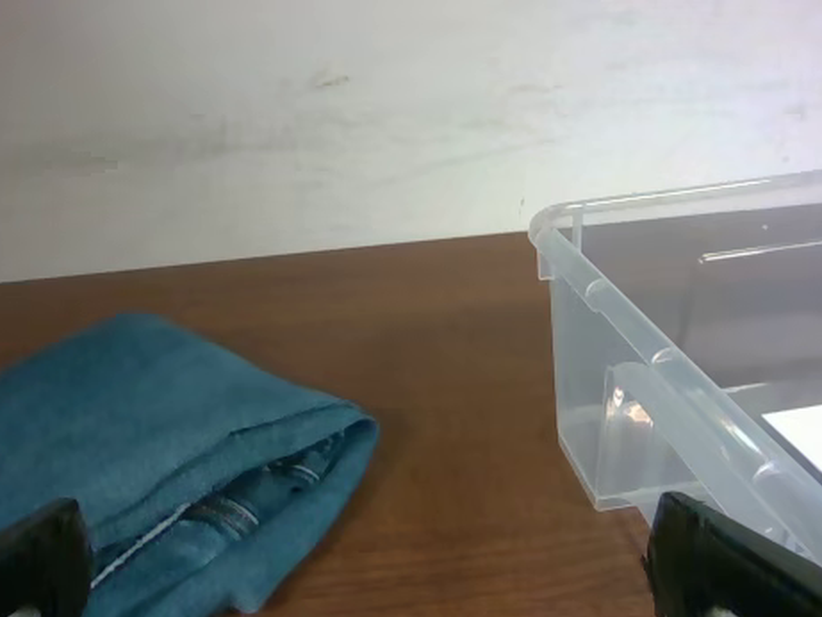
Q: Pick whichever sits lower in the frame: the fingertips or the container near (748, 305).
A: the fingertips
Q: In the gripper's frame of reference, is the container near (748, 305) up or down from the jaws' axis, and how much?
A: down: 2.7 inches
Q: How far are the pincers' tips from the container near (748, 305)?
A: 13.0 inches
